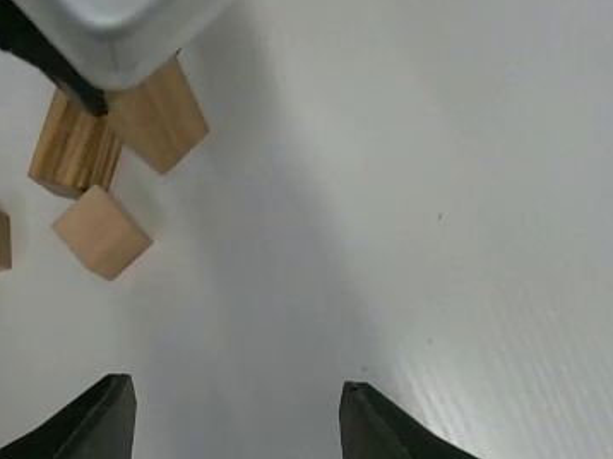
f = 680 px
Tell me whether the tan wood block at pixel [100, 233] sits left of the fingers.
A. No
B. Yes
B

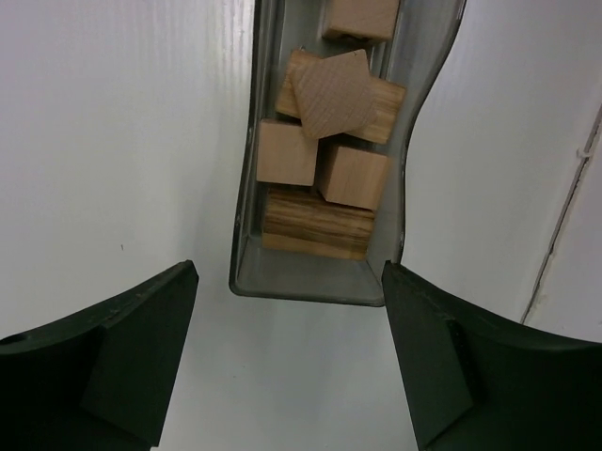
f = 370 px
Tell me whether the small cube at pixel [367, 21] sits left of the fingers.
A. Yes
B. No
B

